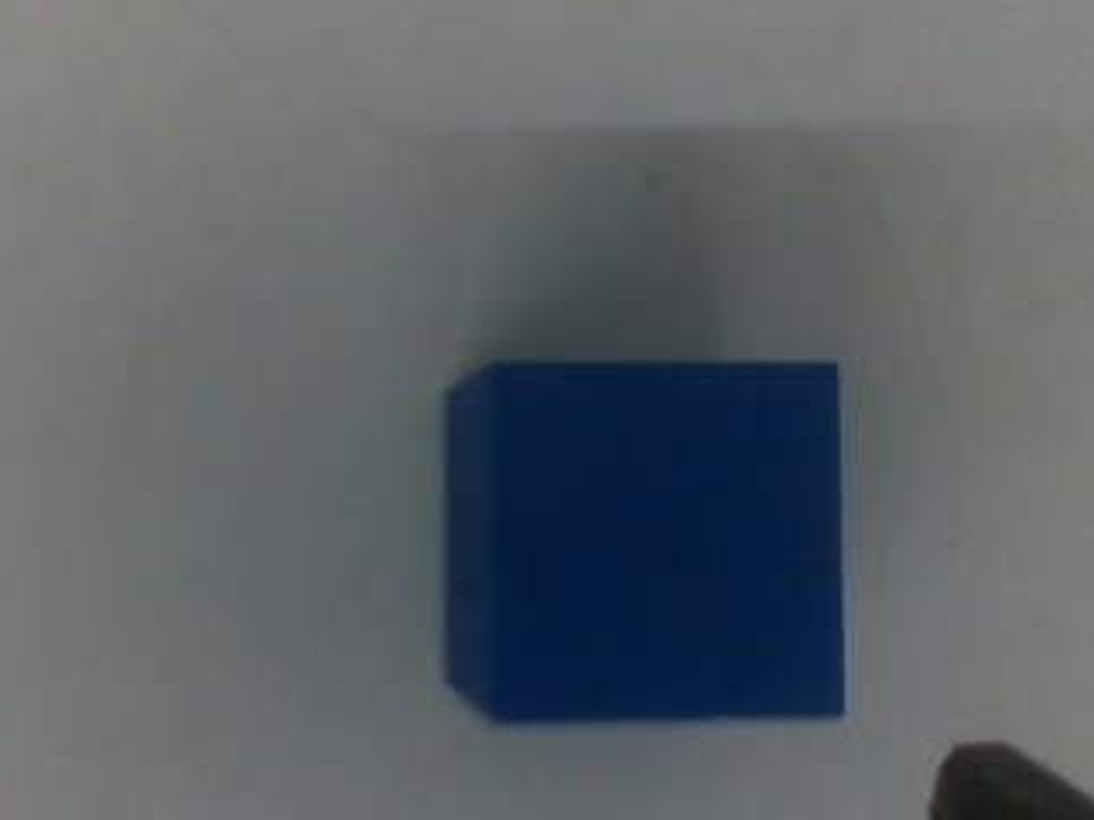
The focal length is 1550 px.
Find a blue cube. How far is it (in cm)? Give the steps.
Position in the image: (641, 473)
Opposite edges: (644, 363), (644, 719)
Apparent size = 719 - 363 = 356 px
Physical size ≈ 4.9 cm
Depth = focal length · physical size / apparent size = 1550 · 4.9 / 356 = 21.3 cm
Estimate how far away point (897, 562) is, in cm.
26.8
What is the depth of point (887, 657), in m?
0.267
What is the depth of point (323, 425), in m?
0.259
